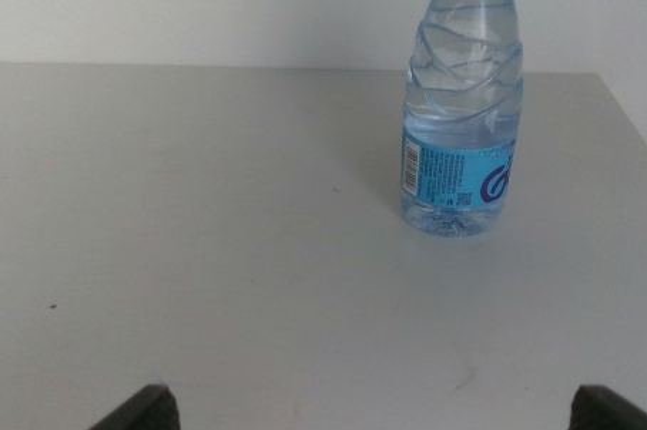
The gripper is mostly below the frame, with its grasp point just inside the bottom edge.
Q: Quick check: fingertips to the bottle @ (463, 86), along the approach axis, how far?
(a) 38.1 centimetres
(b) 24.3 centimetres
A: (b)
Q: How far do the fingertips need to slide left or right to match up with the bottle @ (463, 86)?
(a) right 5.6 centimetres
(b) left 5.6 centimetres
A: (a)
